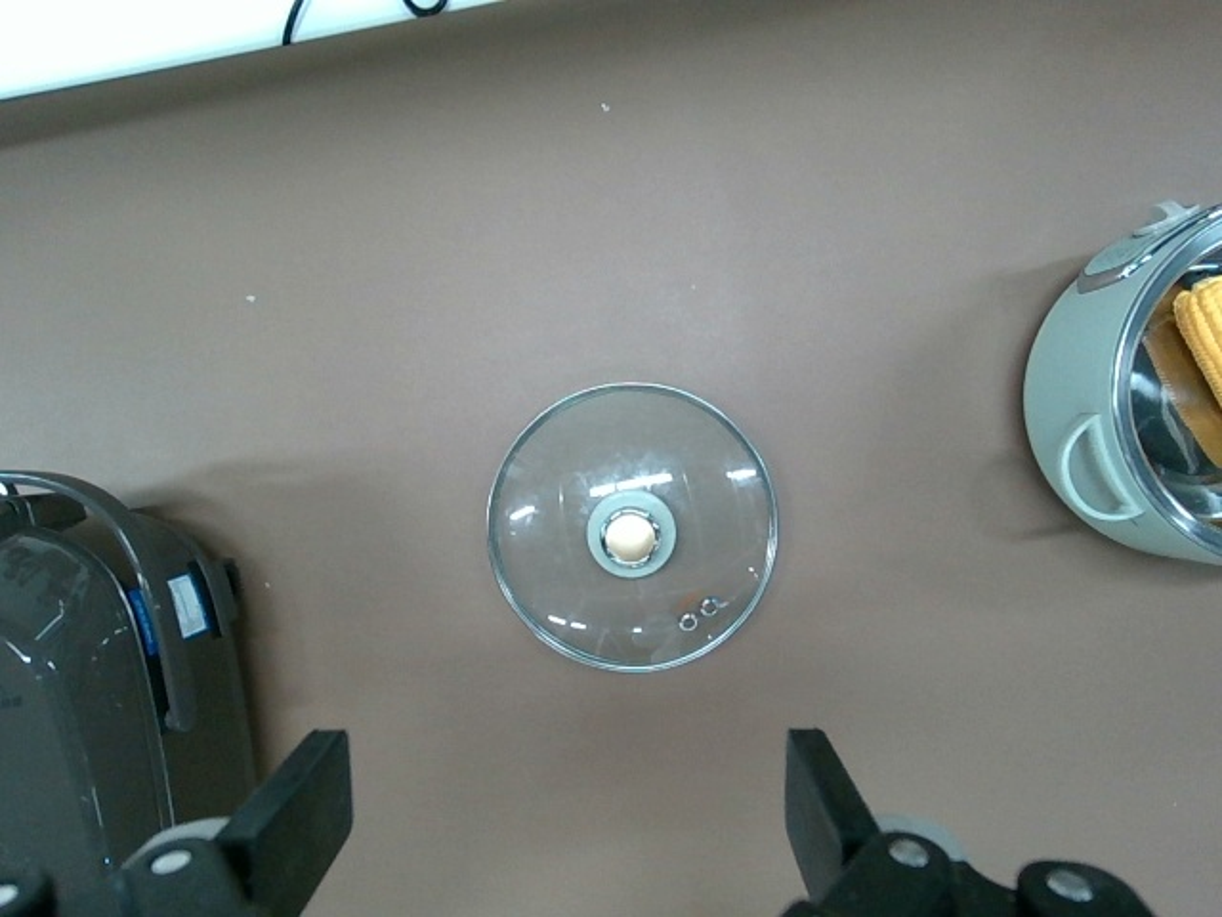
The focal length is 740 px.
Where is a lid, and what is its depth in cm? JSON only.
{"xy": [631, 530], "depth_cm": 55.5}
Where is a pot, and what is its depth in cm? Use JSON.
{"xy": [1081, 411], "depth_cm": 50.0}
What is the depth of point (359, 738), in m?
0.636
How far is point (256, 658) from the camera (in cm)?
63.8
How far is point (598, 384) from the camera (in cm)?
61.7
